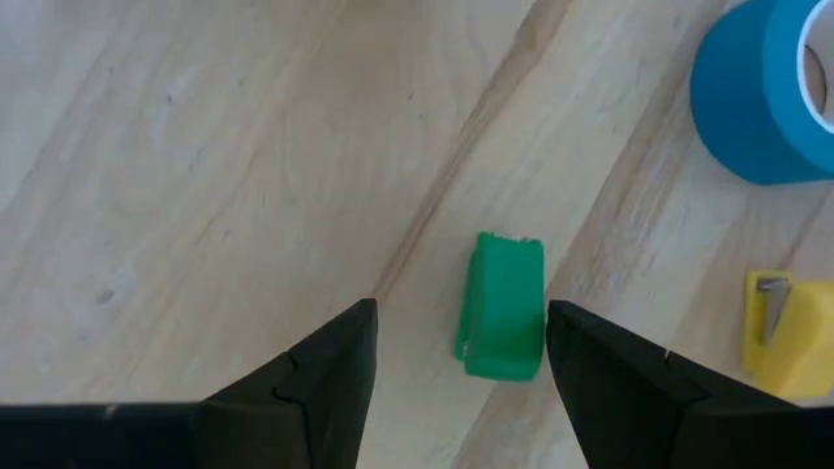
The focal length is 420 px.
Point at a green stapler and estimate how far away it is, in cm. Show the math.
Position in the image: (503, 310)
Edges: (493, 380), (516, 240)
Size in the image = √((516 − 493)² + (380 − 240)²) = 142 px
Real size ≈ 3.7 cm
Distance = focal length × real size ÷ size in the image = 420 × 3.7 ÷ 142 = 10.9 cm
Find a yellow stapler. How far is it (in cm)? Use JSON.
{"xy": [789, 336], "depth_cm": 12.4}
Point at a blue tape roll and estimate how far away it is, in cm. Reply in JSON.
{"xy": [762, 89], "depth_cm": 11.3}
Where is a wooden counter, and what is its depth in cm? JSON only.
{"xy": [222, 170], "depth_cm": 11.6}
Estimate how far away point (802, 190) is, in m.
0.144
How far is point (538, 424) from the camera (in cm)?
13.2
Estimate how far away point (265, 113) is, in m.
0.117
